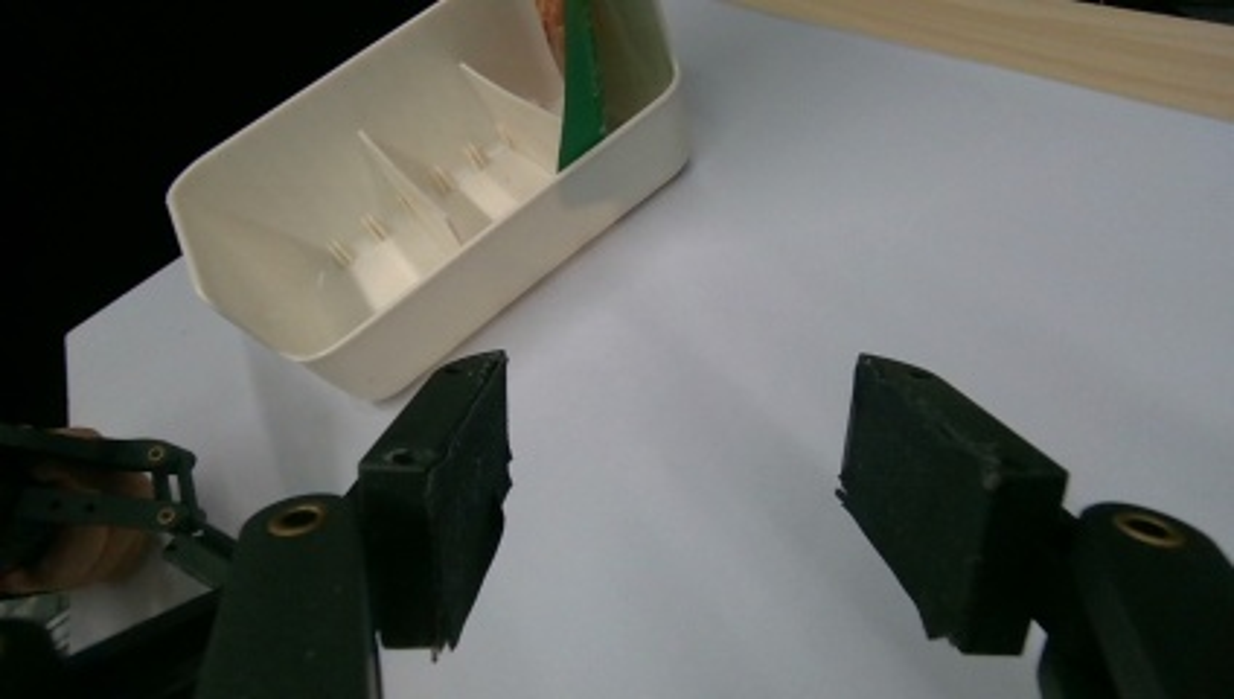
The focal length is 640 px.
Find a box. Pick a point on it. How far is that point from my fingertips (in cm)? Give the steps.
Where the fingertips would meet: pixel (666, 386), depth ≈ 11.2 cm
Box: pixel (536, 246), depth ≈ 29.7 cm
Forward = object depth − fingertip depth = 29.7 − 11.2 = 18.5 cm
Right of the fingertips ≈ -4.6 cm
Down from the fingertips ≈ -5.5 cm
Straight-line distance = √(forward² + right² + down²) = √(18.5² + (-4.6)² + (-5.5)²) = 19.8 cm
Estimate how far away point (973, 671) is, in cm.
16.8
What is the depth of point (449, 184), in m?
0.391
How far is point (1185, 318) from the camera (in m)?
0.202
